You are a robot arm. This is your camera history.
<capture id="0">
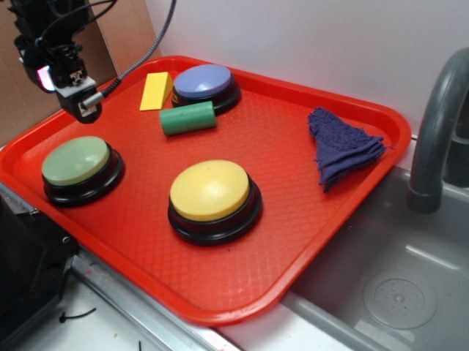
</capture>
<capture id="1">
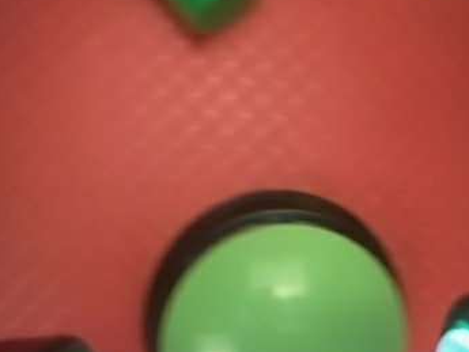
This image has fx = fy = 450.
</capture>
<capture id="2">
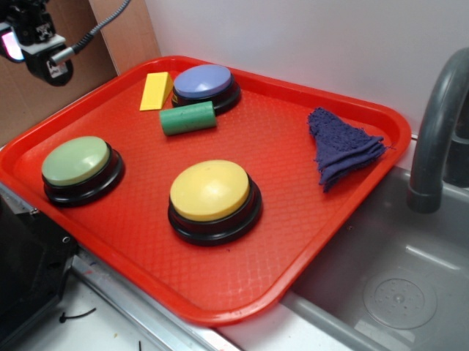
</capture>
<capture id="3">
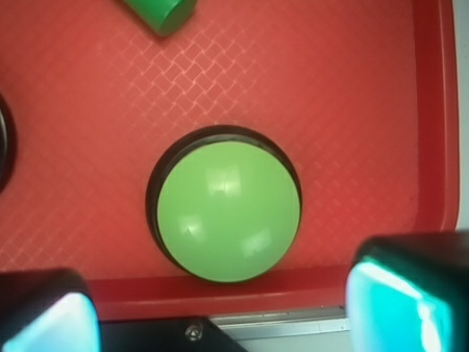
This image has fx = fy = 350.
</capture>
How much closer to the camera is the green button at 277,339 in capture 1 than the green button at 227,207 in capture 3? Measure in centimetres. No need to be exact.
5
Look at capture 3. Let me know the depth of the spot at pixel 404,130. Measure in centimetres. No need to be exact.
22
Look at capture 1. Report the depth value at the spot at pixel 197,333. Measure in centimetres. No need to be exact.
13
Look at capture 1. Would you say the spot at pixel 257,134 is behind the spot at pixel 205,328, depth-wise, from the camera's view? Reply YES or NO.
YES
